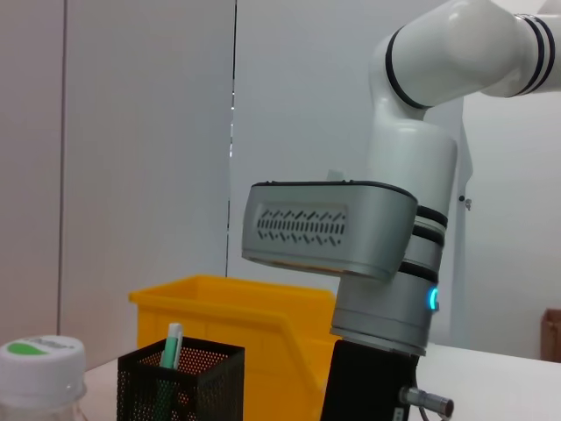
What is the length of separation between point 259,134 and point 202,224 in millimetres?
196

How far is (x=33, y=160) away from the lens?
589mm

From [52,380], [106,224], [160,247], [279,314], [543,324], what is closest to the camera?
[52,380]

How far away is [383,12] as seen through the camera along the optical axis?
2.902 feet

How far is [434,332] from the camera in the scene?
87.8cm

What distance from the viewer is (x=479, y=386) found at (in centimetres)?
66.3

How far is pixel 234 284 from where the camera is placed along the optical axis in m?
0.664

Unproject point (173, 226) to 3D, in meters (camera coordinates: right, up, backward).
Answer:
(-0.158, -0.022, -0.837)

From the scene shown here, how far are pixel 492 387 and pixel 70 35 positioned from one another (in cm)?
65.9

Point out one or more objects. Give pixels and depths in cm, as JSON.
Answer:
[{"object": "pen holder", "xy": [180, 380], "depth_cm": 37.6}, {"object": "trash can", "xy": [255, 329], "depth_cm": 51.5}]

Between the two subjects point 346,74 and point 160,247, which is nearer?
point 160,247

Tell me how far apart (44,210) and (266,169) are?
44.4cm

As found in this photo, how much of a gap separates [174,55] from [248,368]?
0.507 m

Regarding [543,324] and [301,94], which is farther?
[543,324]

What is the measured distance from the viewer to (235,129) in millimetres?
986

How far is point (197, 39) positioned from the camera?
0.875 m

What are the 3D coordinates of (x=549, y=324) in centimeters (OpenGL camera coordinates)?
(116.6, -47.3, -229.2)

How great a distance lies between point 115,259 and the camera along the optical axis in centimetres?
71.5
